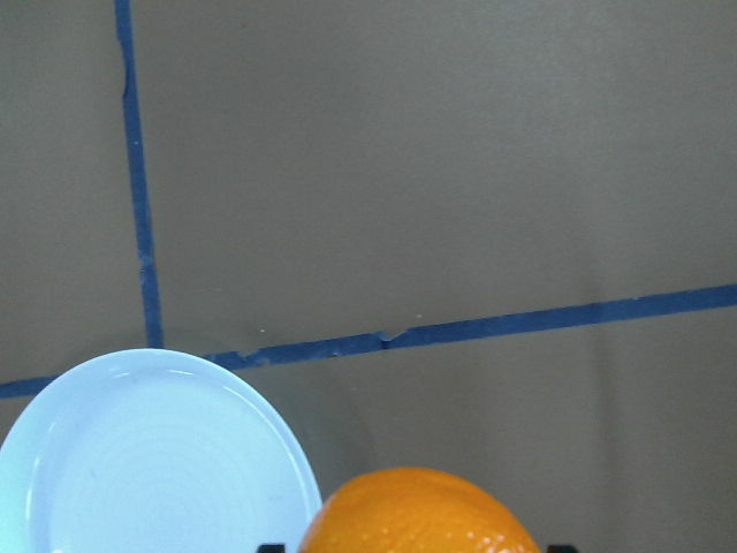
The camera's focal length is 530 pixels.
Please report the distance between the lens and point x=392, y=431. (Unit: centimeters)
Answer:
26.9
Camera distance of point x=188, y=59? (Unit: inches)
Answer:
12.1
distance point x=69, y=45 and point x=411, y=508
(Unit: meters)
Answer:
0.332
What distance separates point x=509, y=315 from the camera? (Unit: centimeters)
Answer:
26.5
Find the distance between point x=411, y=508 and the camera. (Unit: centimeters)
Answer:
14.5
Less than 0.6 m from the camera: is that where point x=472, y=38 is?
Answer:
yes
